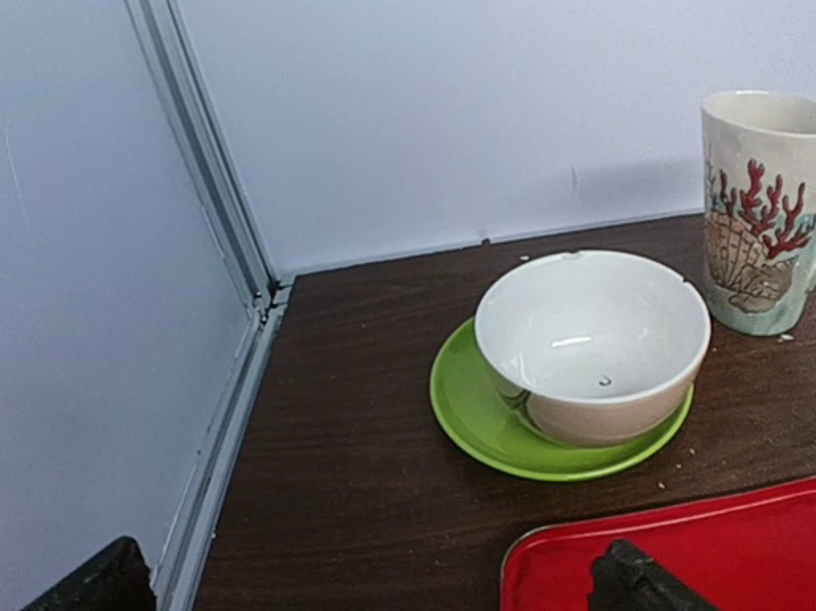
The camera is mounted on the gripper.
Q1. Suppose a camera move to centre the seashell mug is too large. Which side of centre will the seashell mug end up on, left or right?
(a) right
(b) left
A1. (b) left

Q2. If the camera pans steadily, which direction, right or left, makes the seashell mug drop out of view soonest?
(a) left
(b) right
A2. (a) left

